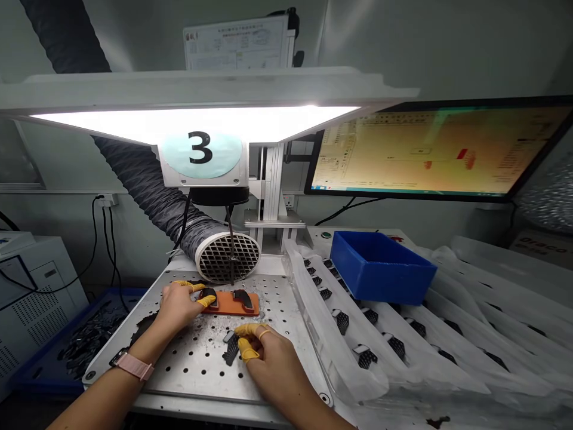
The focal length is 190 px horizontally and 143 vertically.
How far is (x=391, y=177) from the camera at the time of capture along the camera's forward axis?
545mm

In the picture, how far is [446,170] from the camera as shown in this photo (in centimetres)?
55.1

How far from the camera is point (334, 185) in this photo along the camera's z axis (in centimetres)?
54.1

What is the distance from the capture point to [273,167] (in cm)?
51.3

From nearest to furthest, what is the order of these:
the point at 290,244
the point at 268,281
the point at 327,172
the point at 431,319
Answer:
the point at 431,319 → the point at 268,281 → the point at 327,172 → the point at 290,244

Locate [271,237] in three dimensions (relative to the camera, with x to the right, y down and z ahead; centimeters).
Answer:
(-6.1, 11.2, 73.6)

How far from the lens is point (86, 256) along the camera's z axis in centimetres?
77.7

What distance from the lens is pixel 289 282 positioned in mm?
475

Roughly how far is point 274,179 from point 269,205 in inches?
3.82

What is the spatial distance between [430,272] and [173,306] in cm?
40.7

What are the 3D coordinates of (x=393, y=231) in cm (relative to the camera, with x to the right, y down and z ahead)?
(34.8, 7.2, 79.4)

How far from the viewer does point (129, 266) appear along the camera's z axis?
104.2cm

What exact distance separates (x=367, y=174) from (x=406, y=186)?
101 mm

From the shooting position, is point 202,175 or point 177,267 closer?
point 202,175

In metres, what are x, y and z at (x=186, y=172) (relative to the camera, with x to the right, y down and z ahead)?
(-0.107, -0.062, 0.183)

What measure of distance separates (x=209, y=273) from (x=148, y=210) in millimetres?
324

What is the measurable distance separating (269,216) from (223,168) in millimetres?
394

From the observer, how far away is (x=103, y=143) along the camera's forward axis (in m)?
0.41

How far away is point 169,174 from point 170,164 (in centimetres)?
1.3

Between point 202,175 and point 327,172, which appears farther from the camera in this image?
point 327,172

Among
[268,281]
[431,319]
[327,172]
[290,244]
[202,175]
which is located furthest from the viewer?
[290,244]

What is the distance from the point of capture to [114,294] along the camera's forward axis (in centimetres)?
90.6
